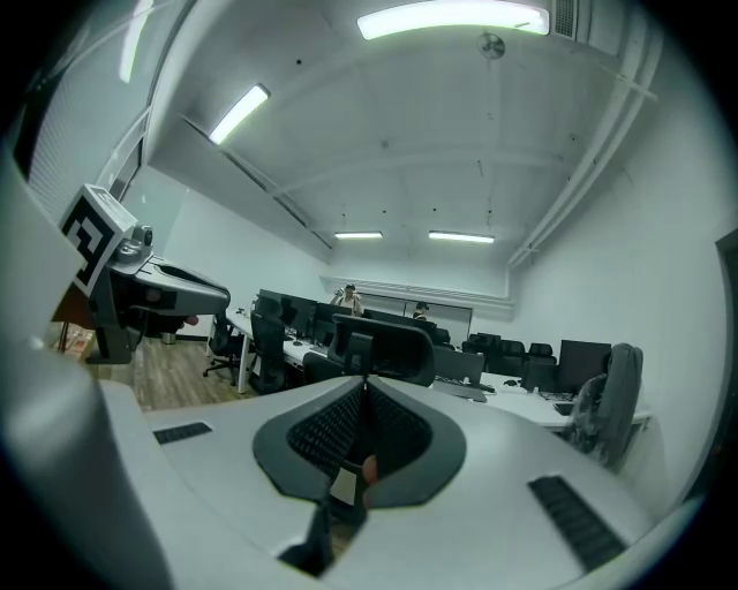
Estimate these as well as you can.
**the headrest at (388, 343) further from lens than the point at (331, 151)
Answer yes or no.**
No.

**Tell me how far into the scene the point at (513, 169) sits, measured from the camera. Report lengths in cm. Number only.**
176

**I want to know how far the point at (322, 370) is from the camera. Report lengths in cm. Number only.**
52

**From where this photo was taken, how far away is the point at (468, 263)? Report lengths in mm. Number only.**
3889

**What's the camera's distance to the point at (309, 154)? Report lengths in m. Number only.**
2.42

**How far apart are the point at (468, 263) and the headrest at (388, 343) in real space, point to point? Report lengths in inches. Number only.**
166

